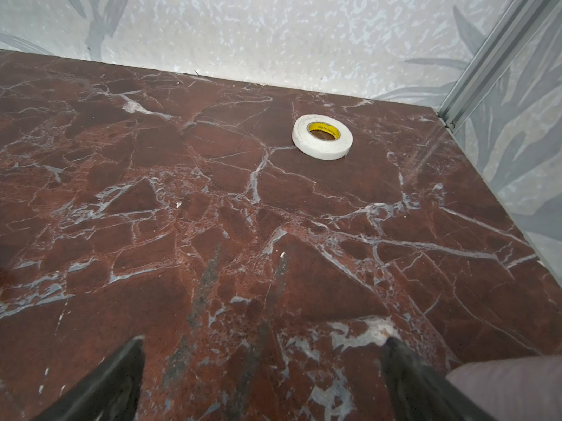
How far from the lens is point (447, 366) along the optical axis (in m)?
0.169

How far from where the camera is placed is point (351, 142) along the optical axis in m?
0.292

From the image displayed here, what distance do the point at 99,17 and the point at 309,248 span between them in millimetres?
440

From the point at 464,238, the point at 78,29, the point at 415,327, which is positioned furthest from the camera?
the point at 78,29

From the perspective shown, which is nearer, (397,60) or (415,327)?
(415,327)

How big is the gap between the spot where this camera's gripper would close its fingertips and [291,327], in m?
0.077

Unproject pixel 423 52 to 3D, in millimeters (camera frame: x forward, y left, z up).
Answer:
(390, -218, 229)

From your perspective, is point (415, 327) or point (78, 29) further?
point (78, 29)

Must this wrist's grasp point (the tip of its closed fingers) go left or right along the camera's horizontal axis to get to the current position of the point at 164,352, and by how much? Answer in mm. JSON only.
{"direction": "left", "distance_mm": 63}

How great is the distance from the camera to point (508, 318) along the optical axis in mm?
201

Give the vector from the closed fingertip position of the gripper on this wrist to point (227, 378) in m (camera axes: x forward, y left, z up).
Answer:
(0.047, 0.023, -0.044)

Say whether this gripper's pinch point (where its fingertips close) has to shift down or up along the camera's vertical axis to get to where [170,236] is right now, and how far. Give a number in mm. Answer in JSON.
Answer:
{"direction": "up", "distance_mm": 31}

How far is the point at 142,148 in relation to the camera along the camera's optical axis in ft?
0.796

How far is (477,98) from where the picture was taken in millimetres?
409

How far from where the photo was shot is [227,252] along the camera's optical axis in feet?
0.620

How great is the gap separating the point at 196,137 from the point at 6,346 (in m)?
0.221

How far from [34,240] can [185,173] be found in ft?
0.417

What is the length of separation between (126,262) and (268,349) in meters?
0.120

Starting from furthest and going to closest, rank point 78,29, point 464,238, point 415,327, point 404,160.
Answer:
point 78,29 → point 404,160 → point 464,238 → point 415,327

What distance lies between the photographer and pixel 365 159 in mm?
296

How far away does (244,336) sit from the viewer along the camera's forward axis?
15.6 cm

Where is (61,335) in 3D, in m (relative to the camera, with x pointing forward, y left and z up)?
(0.134, 0.137, -0.073)

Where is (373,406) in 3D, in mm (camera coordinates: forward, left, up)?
(147, -55, -111)

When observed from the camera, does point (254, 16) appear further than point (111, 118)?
Yes

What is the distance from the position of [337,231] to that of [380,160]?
0.412 ft

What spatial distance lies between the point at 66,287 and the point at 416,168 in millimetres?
357

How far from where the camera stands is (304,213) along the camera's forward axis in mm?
228
